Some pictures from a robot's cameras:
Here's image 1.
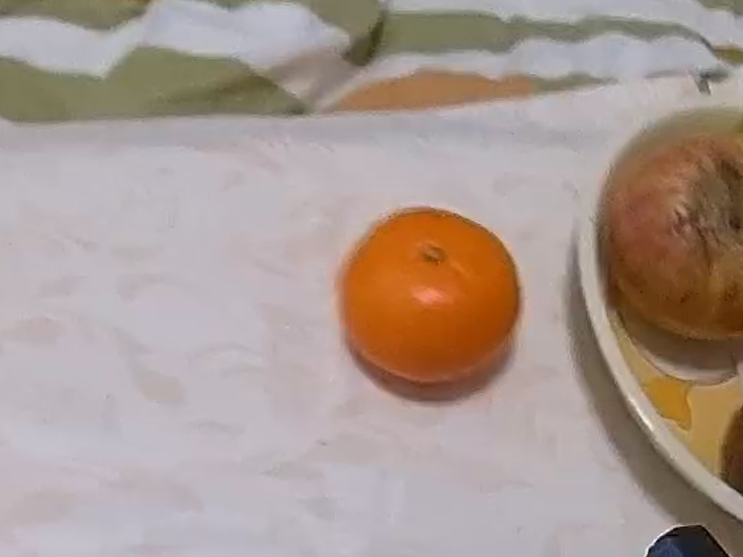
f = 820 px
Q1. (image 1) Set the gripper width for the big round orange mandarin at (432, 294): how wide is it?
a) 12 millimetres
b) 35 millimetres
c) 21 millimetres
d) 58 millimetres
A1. d

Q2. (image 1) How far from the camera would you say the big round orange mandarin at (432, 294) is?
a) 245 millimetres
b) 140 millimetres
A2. a

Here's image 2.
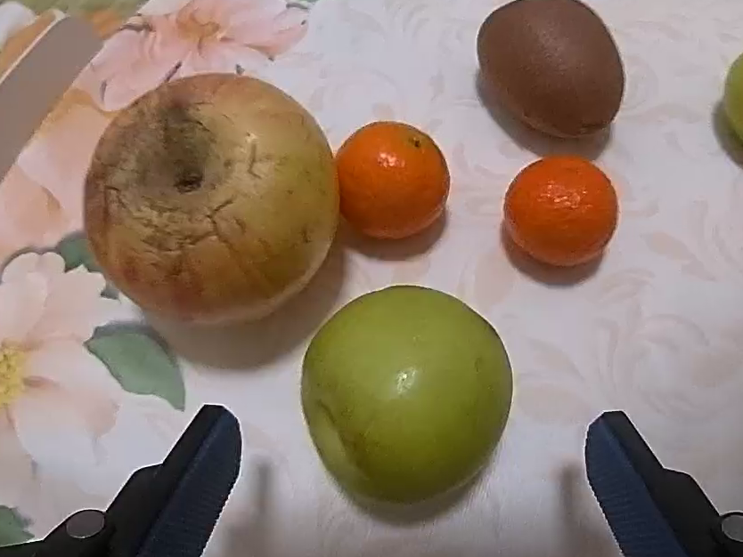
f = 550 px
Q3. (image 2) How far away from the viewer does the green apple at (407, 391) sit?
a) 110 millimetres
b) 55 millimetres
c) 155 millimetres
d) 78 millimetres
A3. a

